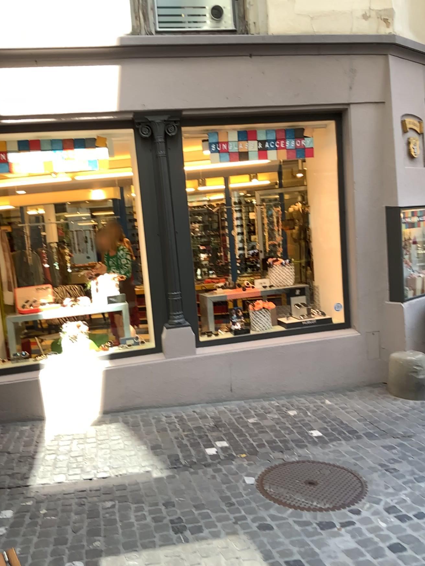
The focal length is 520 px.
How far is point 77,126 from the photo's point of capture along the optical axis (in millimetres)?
4679

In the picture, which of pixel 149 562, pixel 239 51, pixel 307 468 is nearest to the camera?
pixel 149 562

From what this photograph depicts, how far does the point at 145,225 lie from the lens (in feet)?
16.2

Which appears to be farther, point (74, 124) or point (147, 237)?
point (147, 237)

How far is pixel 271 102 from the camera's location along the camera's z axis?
4938mm

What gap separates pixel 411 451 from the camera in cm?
386

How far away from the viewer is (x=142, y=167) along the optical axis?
485 cm

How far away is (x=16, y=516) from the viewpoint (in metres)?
3.13

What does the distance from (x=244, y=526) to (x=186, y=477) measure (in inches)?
29.6

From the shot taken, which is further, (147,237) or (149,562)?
(147,237)

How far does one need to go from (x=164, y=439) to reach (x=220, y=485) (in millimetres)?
938

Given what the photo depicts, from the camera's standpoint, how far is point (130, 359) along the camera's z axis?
492cm

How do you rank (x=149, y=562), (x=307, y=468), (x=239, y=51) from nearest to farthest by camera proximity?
(x=149, y=562) < (x=307, y=468) < (x=239, y=51)

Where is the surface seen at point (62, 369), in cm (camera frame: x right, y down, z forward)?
(-139, 80, 482)

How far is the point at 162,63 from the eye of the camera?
15.3 feet

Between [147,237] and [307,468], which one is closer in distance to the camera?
[307,468]

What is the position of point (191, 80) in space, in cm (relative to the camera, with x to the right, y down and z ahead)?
(-19, -185, 474)

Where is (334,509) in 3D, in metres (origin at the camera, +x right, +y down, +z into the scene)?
(0.73, 1.35, 3.07)

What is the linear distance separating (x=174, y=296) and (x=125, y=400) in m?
1.10

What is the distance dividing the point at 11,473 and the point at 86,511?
0.90 metres

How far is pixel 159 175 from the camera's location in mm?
4847

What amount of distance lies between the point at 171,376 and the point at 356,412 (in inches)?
68.9

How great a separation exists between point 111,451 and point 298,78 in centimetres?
378
